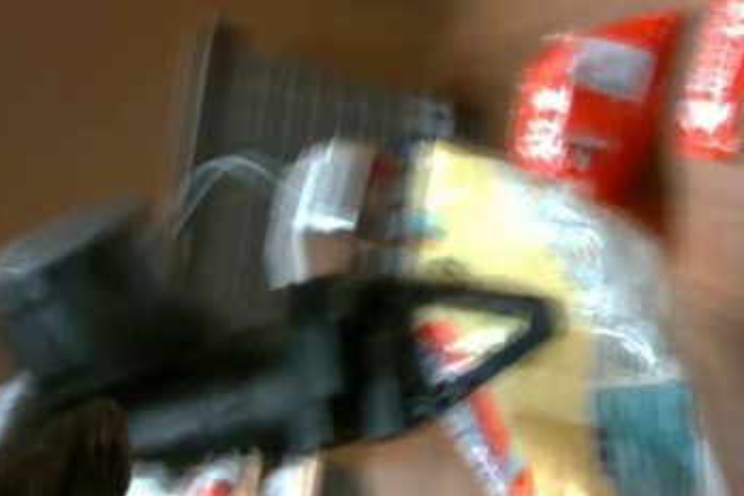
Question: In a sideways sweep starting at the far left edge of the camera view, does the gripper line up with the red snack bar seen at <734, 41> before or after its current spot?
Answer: after

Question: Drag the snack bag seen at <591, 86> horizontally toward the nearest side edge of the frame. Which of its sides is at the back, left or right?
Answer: left

